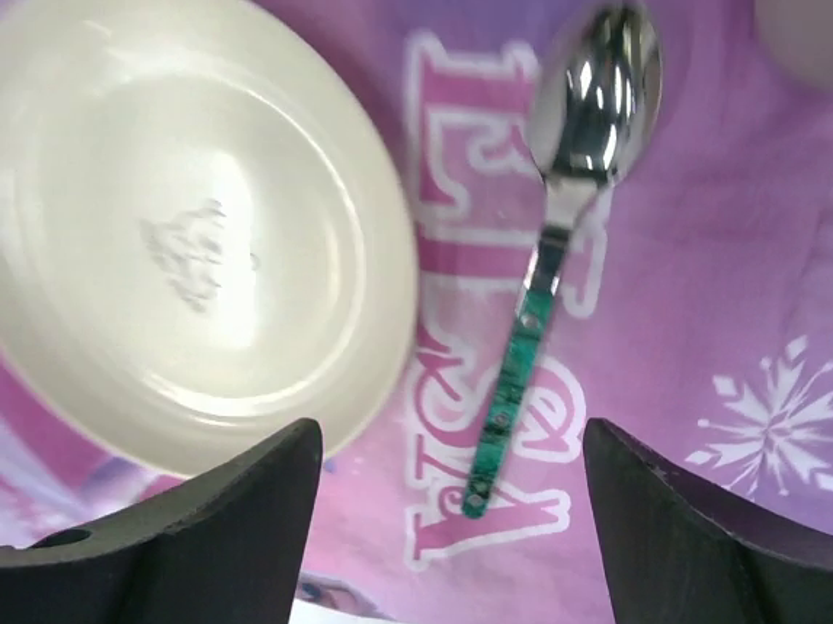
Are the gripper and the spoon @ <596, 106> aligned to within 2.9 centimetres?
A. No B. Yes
A
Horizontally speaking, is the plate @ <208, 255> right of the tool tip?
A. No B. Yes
A
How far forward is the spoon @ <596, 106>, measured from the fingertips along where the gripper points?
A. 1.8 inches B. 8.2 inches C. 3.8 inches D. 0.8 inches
C
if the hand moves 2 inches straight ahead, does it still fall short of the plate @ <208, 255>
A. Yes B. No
A
